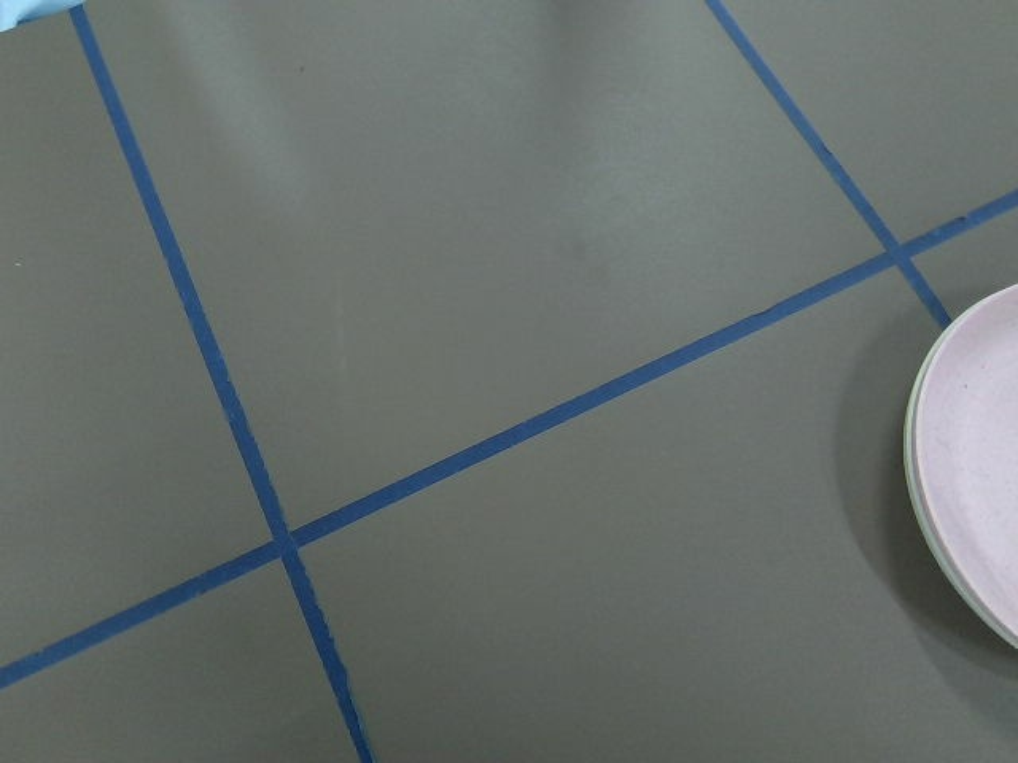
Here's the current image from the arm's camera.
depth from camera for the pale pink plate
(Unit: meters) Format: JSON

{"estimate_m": 0.416}

